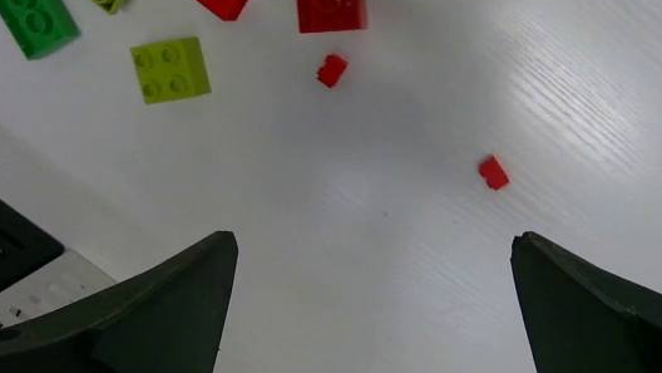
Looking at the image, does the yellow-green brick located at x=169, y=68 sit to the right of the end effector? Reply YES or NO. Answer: NO.
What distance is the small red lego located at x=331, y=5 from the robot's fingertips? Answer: Approximately 0.140 metres.
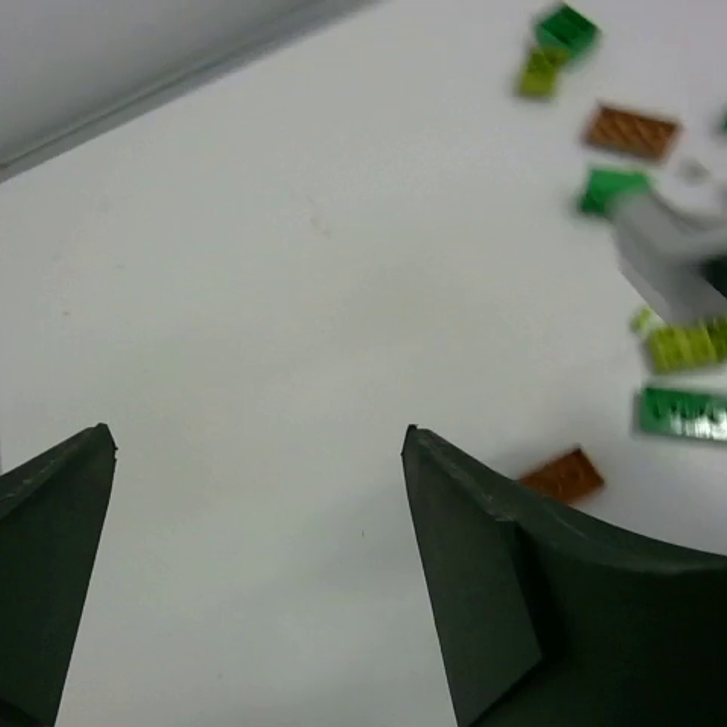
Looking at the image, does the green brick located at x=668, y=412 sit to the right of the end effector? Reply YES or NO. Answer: YES.
